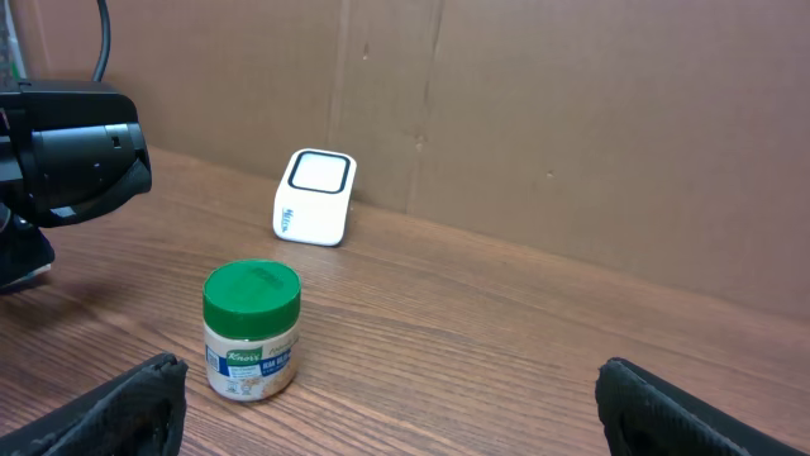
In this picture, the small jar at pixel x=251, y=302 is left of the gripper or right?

The answer is left.

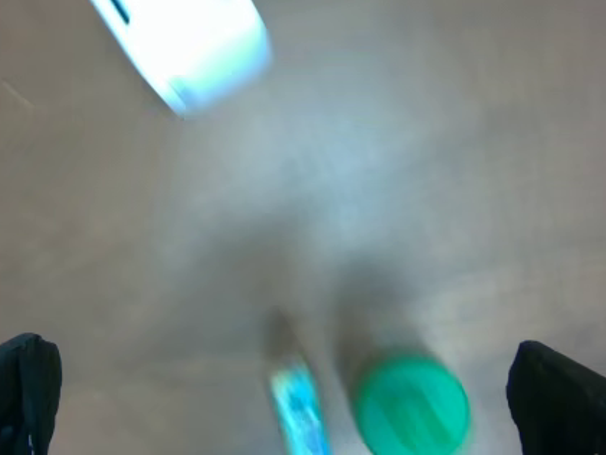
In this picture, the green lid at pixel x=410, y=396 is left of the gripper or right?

The answer is right.

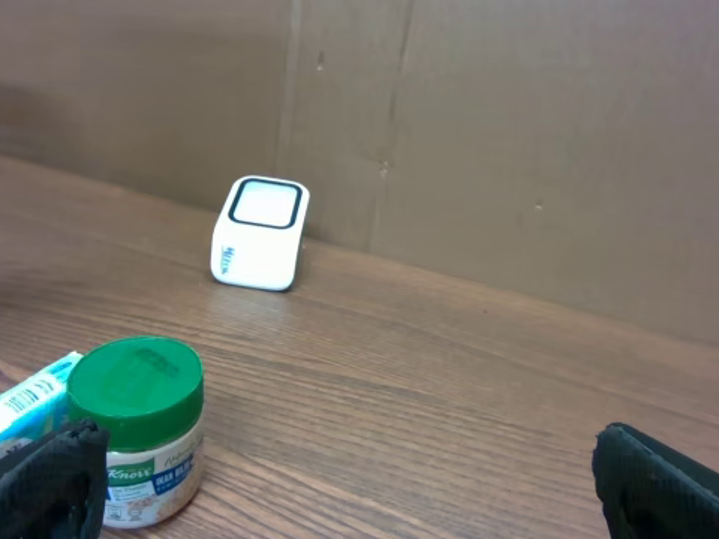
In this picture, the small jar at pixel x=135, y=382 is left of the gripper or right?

The answer is left.

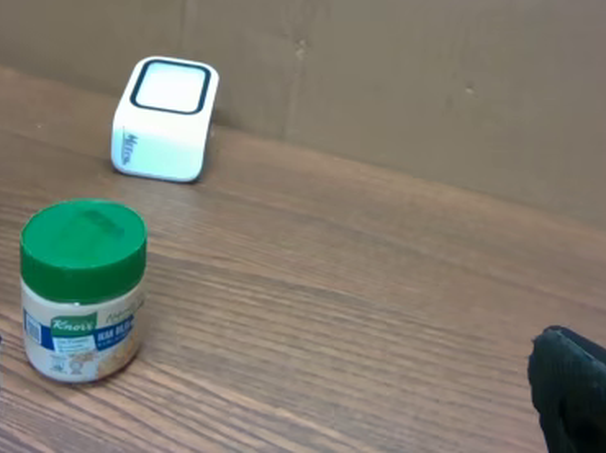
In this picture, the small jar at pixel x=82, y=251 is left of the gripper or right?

The answer is left.

